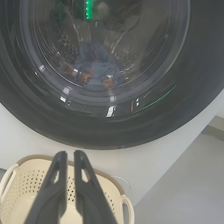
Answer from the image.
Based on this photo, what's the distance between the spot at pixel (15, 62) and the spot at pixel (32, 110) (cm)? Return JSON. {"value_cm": 10.2}
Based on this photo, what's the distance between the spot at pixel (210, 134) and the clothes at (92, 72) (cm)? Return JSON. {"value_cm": 127.4}
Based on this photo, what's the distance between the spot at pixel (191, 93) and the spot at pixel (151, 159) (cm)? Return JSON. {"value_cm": 20.6}
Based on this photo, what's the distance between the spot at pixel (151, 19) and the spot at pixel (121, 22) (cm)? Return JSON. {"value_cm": 5.5}
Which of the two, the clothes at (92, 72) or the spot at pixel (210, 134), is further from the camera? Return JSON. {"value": "spot at pixel (210, 134)"}
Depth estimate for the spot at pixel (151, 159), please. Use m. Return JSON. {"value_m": 0.526}
